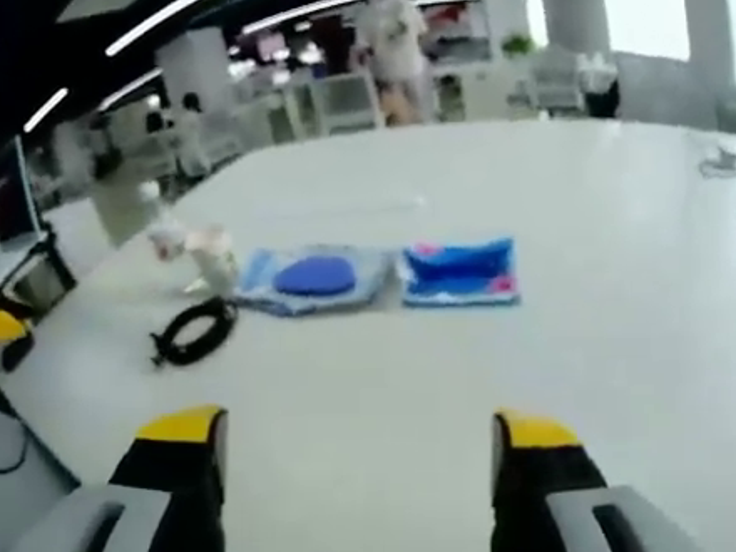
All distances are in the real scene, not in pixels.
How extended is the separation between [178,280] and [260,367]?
11.59 inches

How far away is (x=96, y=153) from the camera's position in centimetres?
373.6

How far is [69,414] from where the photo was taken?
31.4cm

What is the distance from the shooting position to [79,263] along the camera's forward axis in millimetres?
1650

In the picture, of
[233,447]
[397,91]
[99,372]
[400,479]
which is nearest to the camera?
[400,479]

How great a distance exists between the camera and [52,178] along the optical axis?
126.80 inches

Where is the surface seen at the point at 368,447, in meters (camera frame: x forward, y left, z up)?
(0.260, -0.002, -0.137)

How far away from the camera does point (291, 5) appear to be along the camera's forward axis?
12.713 feet

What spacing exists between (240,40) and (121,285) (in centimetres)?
356.5

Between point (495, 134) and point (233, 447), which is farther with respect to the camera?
point (495, 134)

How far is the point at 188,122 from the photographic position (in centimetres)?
283.0

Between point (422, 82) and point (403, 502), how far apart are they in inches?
111.61

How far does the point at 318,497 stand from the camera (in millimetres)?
229

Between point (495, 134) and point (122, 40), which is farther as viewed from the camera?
point (122, 40)

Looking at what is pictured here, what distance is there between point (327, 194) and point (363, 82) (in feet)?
6.224

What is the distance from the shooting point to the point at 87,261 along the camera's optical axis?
1.707 m

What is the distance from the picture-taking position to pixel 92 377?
1.217ft

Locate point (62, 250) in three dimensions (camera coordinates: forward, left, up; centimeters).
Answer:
(153.8, 182.3, 13.0)

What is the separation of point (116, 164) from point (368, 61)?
158.33 inches

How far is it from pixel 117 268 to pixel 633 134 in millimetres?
1371

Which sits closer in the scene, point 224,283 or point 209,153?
point 224,283

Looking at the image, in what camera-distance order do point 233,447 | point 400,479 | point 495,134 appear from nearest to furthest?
point 400,479
point 233,447
point 495,134

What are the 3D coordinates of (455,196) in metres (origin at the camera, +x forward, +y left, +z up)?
(0.592, -0.153, 0.136)
